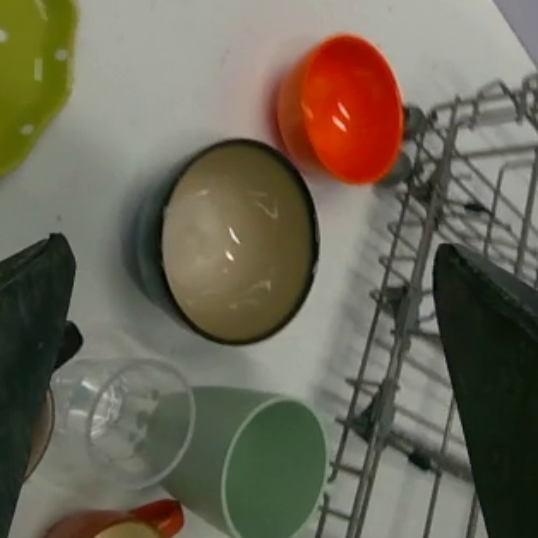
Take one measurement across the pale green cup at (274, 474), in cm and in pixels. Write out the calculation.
Physical size ≈ 8.1 cm
Edge pixels: (188, 447), (322, 489)
Size in the image = √((322 - 188)² + (489 - 447)²) = 140 px
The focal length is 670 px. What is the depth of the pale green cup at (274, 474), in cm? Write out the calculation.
Distance = focal length · physical size / size in the image = 670 · 8.1 / 140 = 38.8 cm
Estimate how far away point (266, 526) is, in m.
0.365
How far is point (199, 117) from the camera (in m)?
0.464
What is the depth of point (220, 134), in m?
0.475
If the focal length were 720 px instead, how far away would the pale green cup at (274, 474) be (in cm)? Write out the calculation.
Distance = focal length · physical size / size in the image = 720 · 8.1 / 140 = 41.7 cm
